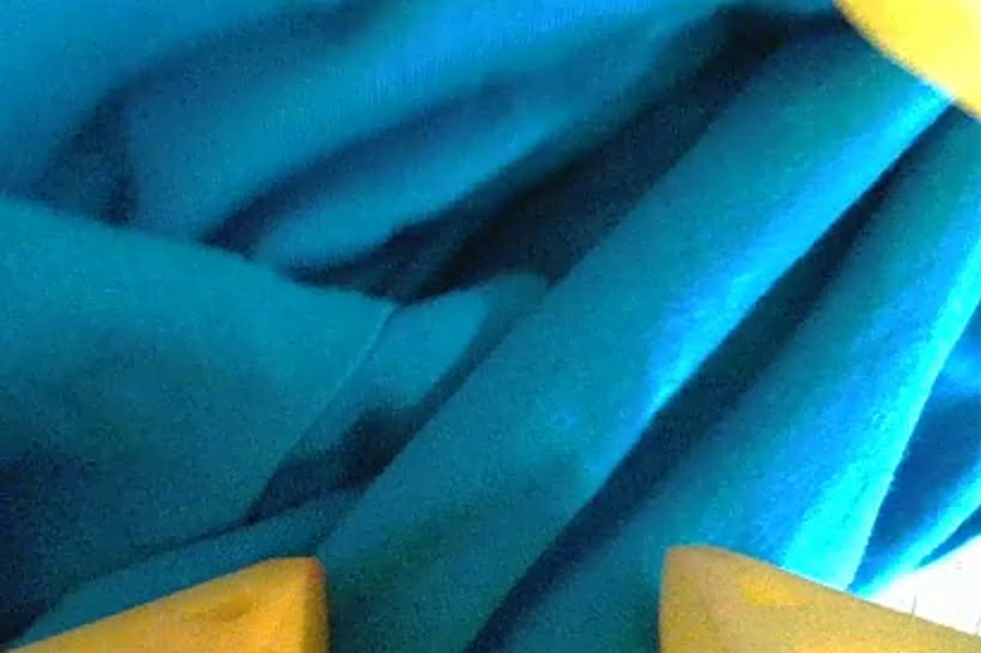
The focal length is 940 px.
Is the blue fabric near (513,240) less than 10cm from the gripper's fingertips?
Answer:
yes
